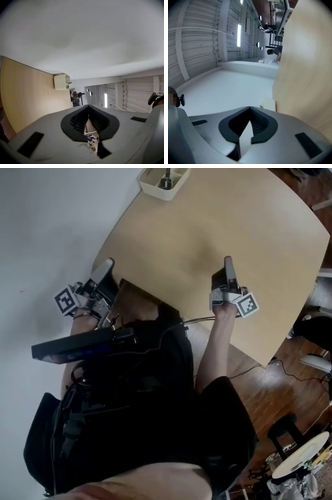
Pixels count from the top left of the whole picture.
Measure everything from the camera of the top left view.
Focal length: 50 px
Guess how far the point at <89, 100> is from the lens. (in feet) Number only. -> 17.8
What's the camera depth reading for the point at <122, 81> in feet? Number only. -> 5.7
Tell me if the point at <119, 89> is nearer to the camera than 2 ft. Reply YES or NO. -> NO
camera to the point at <106, 104> distance pls
(in feet) Number only. -> 8.0
